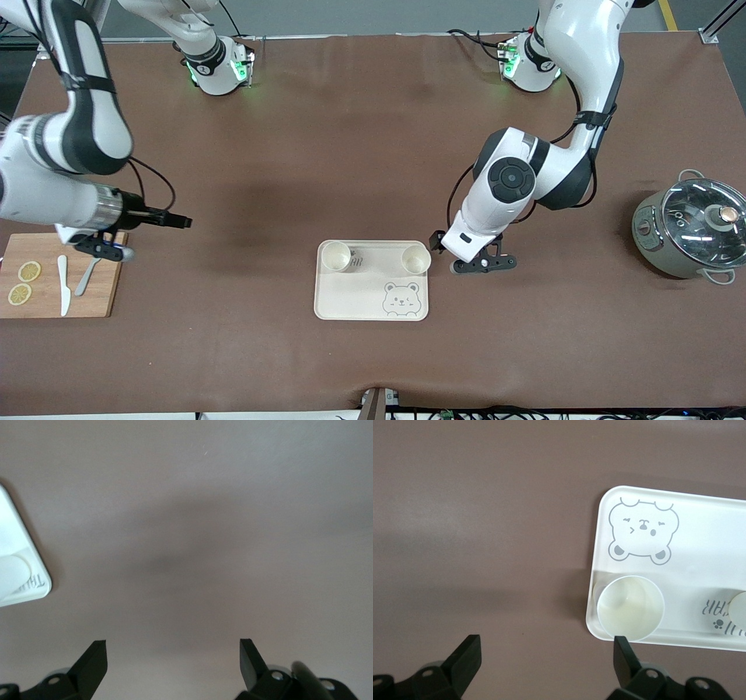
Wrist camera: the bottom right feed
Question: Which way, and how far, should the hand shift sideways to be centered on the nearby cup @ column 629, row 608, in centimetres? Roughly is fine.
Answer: right by 11 cm

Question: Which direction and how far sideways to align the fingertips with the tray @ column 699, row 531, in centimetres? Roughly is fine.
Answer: right by 21 cm

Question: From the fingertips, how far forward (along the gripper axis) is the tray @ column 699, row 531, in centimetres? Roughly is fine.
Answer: 17 cm

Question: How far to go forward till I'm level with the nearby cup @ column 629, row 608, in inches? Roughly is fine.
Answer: 6 in

